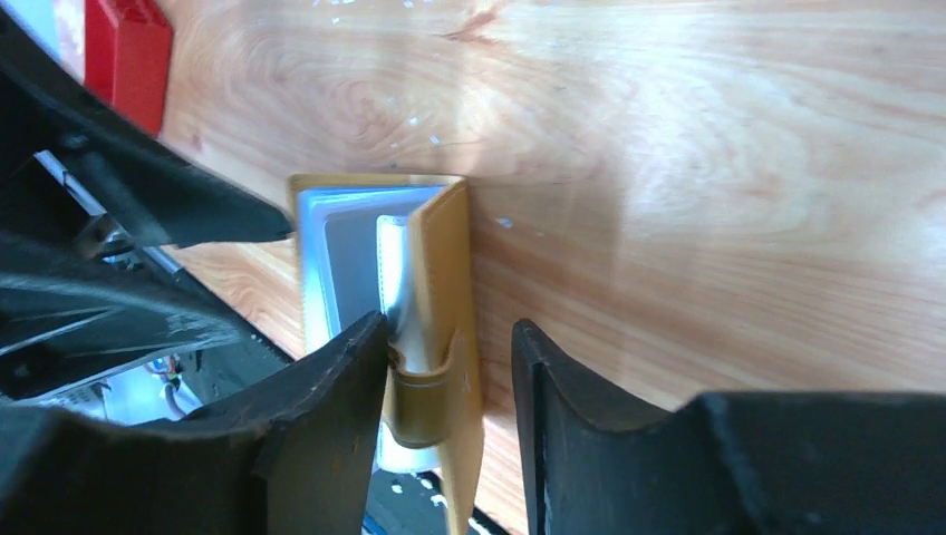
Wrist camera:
Horizontally in the image, the red block @ 129,33 is, relative to the card holder @ 392,262, to the left.
depth from camera, the red block @ 129,33 vs the card holder @ 392,262: farther
Considering only the image's vertical axis, the way the red block @ 129,33 lies from the card holder @ 392,262 is up.
